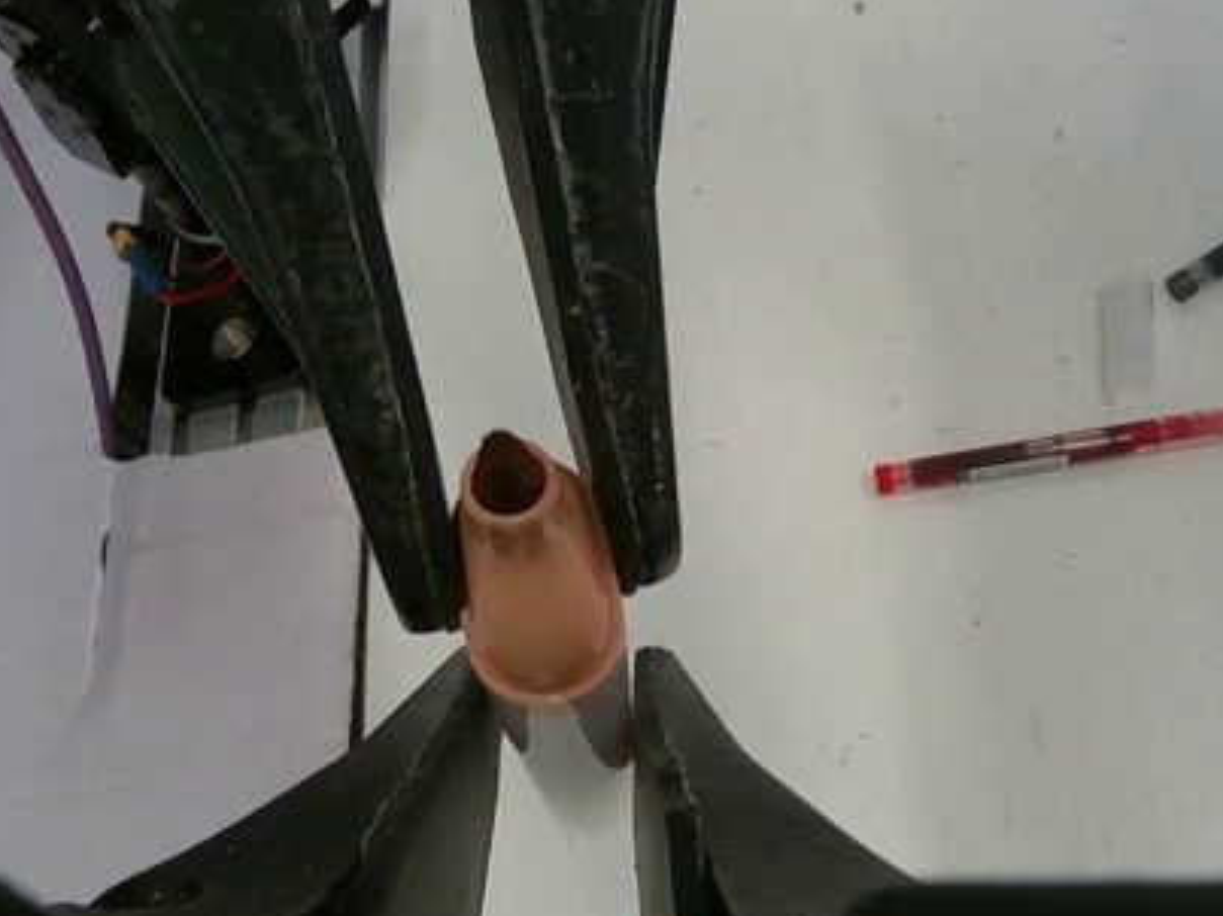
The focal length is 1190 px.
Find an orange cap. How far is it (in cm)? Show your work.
Position in the image: (544, 599)
Endpoints: (465, 572), (611, 564)
Apparent size = √((611 - 465)² + (572 - 564)²) = 146 px
True size ≈ 1.3 cm
Distance = focal length · true size / apparent size = 1190 · 1.3 / 146 = 10.6 cm
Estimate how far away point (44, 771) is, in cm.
43.2
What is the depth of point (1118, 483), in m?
0.361
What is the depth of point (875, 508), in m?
0.380
